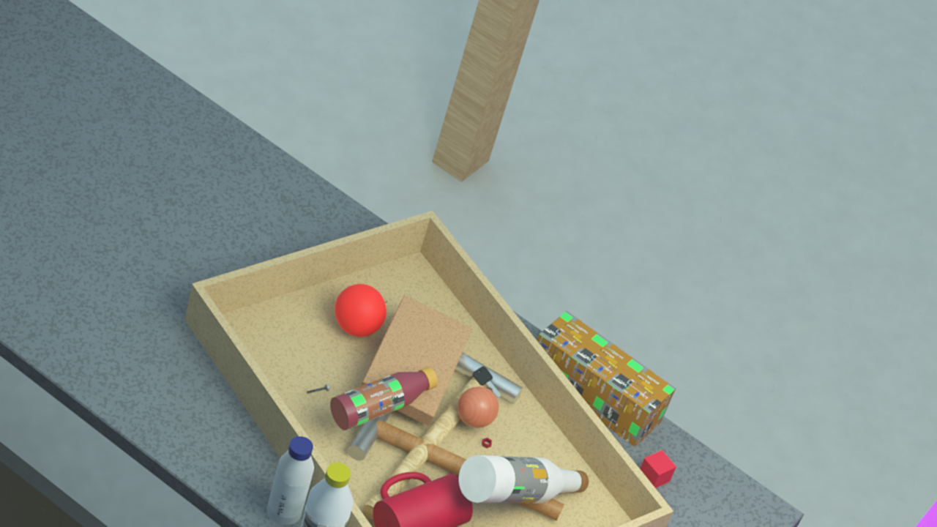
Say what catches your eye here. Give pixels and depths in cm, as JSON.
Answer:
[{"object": "box", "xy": [607, 378], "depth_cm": 304.4}]

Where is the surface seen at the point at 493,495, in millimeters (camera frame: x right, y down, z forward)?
(32, 296, 2789)

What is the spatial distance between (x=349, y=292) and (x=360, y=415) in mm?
232

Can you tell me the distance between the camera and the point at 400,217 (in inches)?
183.75

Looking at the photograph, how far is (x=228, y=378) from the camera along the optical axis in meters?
2.98

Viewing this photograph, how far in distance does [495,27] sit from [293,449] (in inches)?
74.97

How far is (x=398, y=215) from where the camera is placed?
183.82 inches

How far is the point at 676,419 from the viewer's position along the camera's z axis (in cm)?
443.4

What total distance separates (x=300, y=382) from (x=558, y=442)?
0.37 meters

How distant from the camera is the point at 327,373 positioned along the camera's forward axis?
9.952 feet

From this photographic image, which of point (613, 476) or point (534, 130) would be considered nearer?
point (613, 476)

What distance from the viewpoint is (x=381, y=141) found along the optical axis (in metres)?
4.82

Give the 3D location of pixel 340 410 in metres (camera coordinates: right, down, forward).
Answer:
(-0.169, 0.195, 2.894)

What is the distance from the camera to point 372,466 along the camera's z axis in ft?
9.63

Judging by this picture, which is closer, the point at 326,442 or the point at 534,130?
the point at 326,442

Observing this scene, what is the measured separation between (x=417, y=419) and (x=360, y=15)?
2277mm

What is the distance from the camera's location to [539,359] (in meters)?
3.05

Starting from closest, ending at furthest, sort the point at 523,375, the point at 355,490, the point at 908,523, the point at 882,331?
the point at 355,490 → the point at 523,375 → the point at 908,523 → the point at 882,331
